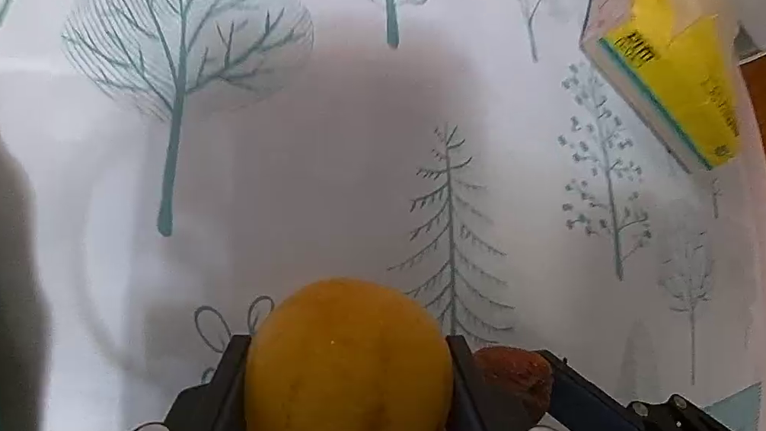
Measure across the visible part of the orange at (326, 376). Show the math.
Real size ≈ 4.6 cm
Endpoints: (249, 351), (446, 416)
Size in the image = √((446 - 249)² + (416 - 351)²) = 207 px
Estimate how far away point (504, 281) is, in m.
0.19
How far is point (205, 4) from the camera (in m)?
0.17
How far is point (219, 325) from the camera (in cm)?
14.8
